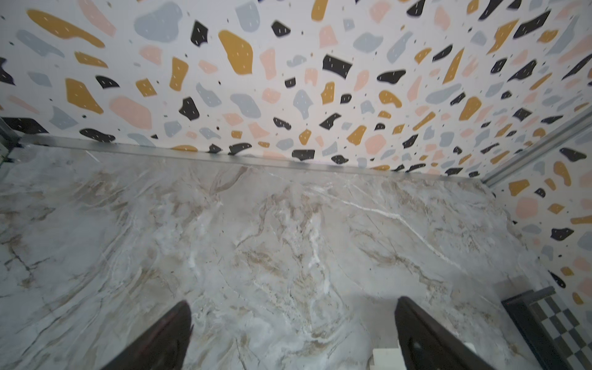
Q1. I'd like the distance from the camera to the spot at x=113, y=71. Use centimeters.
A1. Close to 29.3 centimeters.

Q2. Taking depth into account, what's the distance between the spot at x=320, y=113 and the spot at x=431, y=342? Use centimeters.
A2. I get 38.4 centimeters.

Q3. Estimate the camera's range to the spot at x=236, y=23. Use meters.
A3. Somewhere near 0.273 meters.

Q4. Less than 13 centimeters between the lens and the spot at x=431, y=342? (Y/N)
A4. Y

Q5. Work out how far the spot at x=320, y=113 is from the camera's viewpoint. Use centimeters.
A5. Its depth is about 40.4 centimeters.

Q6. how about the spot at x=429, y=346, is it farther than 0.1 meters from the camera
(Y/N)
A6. N

